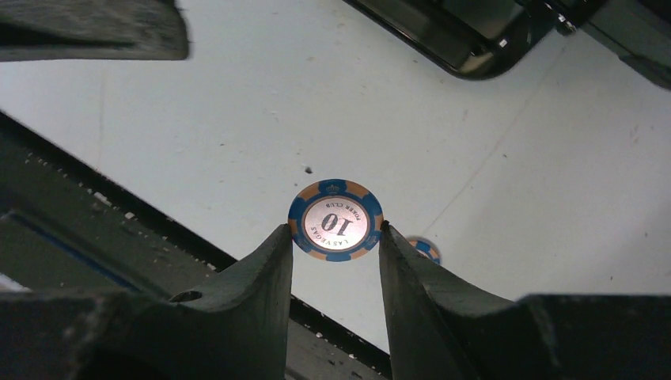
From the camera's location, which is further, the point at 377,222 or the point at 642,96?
the point at 642,96

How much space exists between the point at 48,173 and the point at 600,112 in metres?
0.40

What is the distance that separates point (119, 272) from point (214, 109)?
16.3 cm

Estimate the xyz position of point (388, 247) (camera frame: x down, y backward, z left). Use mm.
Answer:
(19, -116, -17)

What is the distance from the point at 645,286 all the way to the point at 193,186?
0.34 metres

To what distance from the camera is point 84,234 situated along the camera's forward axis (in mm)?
277

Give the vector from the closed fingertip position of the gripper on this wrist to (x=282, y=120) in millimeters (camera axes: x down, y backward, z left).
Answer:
(-66, -89, 38)

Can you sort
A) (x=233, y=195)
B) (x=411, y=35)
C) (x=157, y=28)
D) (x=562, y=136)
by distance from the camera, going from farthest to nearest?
(x=233, y=195)
(x=562, y=136)
(x=411, y=35)
(x=157, y=28)

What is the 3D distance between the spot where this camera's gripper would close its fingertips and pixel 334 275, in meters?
0.12

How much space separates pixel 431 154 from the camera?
23.3 centimetres

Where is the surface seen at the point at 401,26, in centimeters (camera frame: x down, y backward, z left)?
(-9.6, -19.7, -3.7)

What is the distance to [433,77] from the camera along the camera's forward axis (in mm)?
220

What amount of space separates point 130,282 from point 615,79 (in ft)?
1.25

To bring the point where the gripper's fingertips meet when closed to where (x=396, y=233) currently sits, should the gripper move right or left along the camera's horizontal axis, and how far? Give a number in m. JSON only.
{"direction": "right", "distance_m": 0.023}

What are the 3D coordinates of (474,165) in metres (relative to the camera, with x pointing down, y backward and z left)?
(-0.018, -0.231, -0.093)

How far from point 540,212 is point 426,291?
19.9 cm

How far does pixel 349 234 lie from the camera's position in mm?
141

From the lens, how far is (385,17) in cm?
19.8

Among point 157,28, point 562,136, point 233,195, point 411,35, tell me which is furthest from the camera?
point 233,195

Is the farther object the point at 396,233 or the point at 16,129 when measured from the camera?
the point at 16,129

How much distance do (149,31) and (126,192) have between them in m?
0.22

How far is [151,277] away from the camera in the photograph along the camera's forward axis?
28.1 centimetres

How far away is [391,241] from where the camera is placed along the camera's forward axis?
4.62 inches

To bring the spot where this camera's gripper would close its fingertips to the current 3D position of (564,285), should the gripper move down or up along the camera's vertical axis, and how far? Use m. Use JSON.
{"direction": "down", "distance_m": 0.051}

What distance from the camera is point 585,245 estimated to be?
0.24m

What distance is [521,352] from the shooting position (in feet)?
0.12

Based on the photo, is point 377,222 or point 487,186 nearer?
point 377,222
